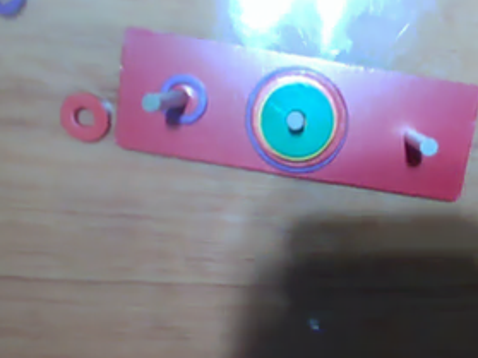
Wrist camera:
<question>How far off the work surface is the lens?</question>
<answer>40.9 centimetres</answer>
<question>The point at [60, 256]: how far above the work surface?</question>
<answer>0.0 centimetres</answer>
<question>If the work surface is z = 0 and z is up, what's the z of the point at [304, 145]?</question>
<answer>4.7 centimetres</answer>
